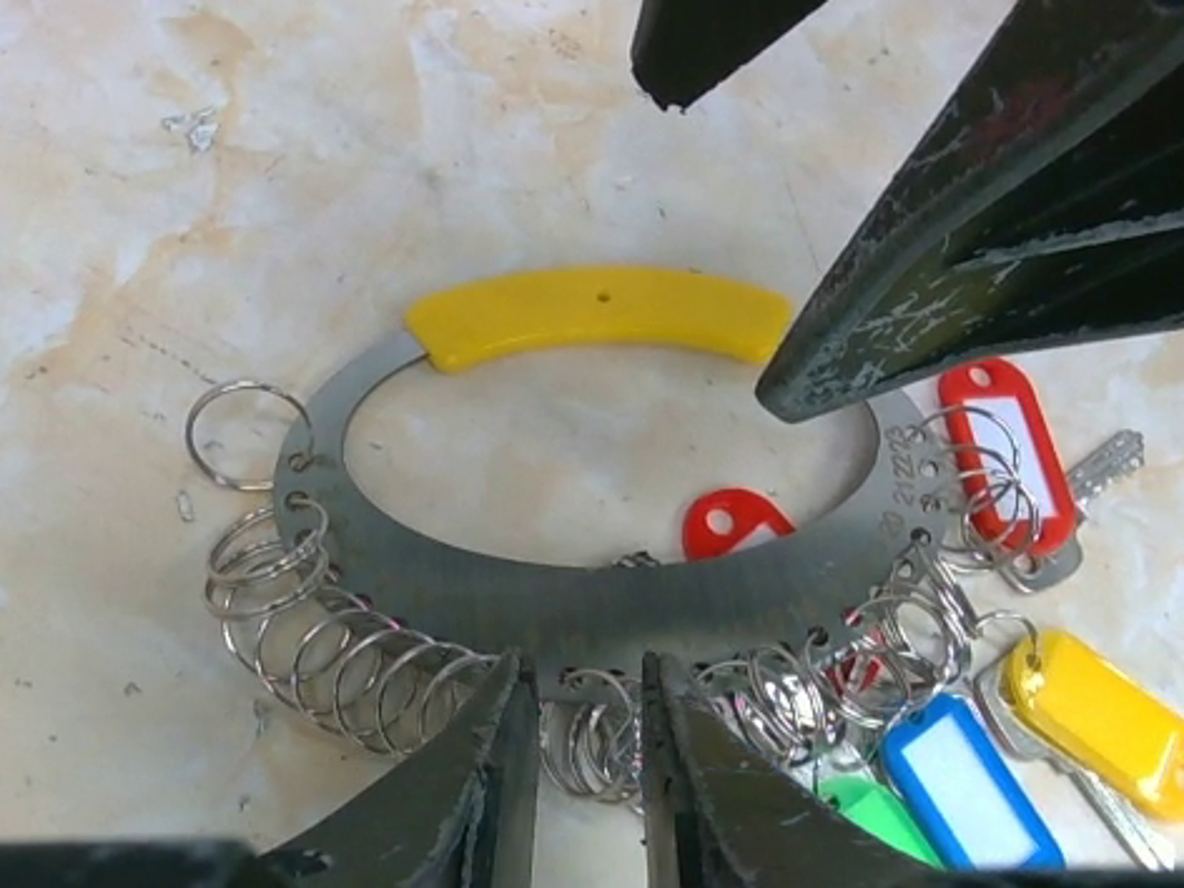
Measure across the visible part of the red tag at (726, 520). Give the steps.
Physical size ≈ 2.0 cm
Edges: (683, 534), (774, 506)
Size in pixels = √((774 − 683)² + (534 − 506)²) = 95 px
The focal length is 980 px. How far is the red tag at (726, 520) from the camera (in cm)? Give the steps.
Depth = focal length × physical size / size in pixels = 980 × 2.0 / 95 = 20.6 cm
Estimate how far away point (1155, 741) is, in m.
0.194
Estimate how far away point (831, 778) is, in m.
0.182
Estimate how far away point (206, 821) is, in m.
0.165
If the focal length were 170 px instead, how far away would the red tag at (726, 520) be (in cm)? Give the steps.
Depth = focal length × physical size / size in pixels = 170 × 2.0 / 95 = 3.6 cm
